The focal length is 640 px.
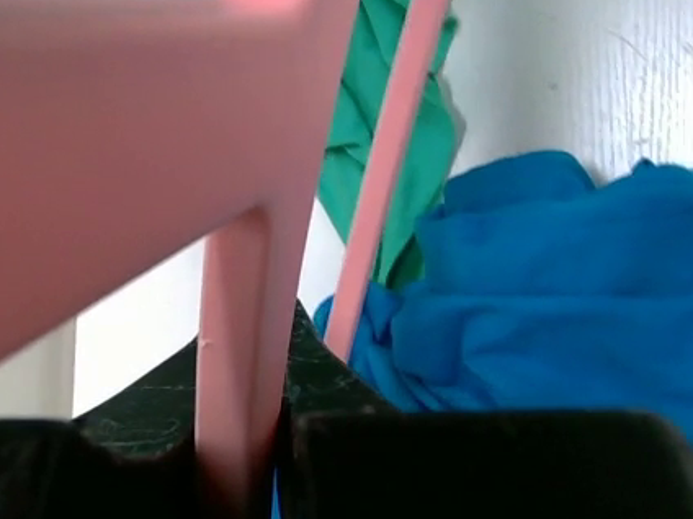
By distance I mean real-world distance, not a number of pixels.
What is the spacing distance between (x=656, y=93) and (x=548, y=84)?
4.9 cm

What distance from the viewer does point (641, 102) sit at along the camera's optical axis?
0.943ft

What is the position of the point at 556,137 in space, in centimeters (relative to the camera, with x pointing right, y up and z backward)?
(9.9, 5.8, -31.1)

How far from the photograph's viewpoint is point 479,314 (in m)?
0.247

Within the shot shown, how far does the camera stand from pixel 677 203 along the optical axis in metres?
0.217

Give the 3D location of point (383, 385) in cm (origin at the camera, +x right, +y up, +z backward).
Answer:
(1.5, -5.5, -28.4)

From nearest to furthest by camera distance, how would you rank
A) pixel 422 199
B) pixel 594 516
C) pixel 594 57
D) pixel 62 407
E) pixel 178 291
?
pixel 594 516 → pixel 594 57 → pixel 422 199 → pixel 178 291 → pixel 62 407

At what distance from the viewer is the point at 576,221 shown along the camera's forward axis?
228mm

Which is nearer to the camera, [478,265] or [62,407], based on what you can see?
[478,265]

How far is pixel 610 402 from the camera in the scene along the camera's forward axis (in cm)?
24.0

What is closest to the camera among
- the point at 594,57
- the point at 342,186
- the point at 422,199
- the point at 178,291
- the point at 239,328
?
the point at 239,328

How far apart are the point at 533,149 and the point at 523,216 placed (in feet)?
0.314

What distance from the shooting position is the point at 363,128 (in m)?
0.373

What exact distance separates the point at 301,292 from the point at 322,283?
0.018 meters

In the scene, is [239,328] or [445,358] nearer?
[239,328]

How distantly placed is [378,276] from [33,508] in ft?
1.084

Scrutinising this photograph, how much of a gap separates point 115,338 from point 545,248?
423 mm

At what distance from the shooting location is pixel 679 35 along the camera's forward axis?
28.0 centimetres

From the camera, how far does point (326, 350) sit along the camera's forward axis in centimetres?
10.6

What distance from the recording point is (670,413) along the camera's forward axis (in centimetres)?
23.3

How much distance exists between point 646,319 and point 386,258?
14.9 cm

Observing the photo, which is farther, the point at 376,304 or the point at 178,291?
the point at 178,291

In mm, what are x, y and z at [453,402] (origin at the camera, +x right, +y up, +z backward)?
(41, -56, -256)
